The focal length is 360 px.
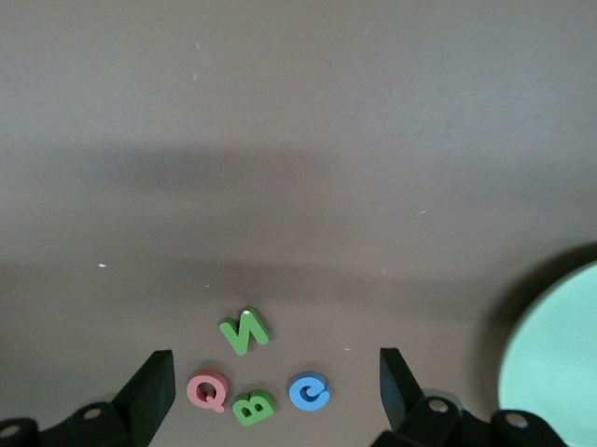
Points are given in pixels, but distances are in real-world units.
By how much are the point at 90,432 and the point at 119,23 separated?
255mm

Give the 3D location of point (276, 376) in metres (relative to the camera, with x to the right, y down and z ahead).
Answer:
(-0.020, 0.127, 0.300)

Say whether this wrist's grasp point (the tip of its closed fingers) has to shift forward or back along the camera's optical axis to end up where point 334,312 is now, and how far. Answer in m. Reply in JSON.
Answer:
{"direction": "forward", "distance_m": 0.120}

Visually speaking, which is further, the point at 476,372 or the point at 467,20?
the point at 476,372

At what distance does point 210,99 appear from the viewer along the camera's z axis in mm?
254

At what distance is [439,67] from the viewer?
240mm

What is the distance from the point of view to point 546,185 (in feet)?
0.829

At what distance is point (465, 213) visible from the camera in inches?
10.24

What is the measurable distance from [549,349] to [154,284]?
312mm

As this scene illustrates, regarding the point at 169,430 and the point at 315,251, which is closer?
the point at 315,251

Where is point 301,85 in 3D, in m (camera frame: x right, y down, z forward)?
(0.001, -0.096, 0.248)

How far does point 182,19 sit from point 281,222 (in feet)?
0.509

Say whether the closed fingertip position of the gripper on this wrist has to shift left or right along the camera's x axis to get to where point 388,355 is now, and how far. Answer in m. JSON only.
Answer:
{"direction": "right", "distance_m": 0.045}

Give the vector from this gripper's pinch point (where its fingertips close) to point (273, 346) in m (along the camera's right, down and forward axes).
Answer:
(-0.011, 0.040, 0.130)

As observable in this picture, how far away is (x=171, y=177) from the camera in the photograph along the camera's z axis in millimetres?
268

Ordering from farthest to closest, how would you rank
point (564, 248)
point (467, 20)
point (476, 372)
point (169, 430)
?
1. point (169, 430)
2. point (476, 372)
3. point (564, 248)
4. point (467, 20)

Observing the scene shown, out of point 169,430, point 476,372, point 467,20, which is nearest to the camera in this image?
point 467,20

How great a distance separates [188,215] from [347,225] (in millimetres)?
120

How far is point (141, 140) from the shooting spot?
263 millimetres

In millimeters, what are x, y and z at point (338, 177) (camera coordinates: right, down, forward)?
(27, -34, 260)

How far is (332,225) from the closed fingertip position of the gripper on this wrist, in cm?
12.5

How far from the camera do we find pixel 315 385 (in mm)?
291

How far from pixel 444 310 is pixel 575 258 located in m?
0.100

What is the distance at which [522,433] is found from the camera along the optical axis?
9.1 cm

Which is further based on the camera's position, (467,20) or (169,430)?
(169,430)

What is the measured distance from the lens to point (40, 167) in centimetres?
27.2

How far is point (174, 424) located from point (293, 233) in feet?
0.676
